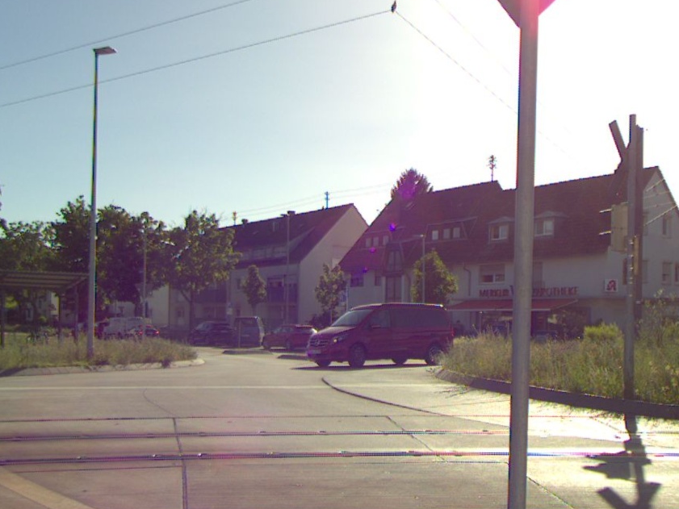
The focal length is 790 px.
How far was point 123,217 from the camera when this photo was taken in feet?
243

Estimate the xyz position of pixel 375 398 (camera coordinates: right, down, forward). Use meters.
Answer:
(0.57, 2.21, 12.51)

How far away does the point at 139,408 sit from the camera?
11.0 metres

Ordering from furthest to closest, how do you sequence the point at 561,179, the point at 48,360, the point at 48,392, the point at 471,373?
the point at 561,179, the point at 48,360, the point at 471,373, the point at 48,392

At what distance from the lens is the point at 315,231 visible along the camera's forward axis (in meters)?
72.4

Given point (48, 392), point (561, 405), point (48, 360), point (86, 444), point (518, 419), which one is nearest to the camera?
point (86, 444)

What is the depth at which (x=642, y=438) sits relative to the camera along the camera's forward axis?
924 centimetres

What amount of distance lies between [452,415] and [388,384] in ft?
11.5

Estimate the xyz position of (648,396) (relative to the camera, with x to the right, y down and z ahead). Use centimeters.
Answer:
(466, 206, 1190)

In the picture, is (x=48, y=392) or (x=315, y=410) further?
(x=48, y=392)

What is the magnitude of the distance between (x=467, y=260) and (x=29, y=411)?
45514mm

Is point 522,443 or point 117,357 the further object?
point 117,357

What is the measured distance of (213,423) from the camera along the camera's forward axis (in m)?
9.78

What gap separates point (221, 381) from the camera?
1453 centimetres

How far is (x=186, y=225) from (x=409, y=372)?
172 ft

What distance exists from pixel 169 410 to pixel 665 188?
45066mm

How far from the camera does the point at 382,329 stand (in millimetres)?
24682

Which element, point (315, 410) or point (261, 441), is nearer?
point (261, 441)

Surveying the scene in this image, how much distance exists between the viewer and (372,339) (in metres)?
24.5

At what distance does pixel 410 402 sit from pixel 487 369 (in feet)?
11.3

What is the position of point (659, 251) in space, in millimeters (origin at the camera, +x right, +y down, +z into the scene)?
(19566, -174, 48961)

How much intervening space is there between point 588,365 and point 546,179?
43376mm

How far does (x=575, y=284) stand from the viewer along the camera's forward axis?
47.0 metres
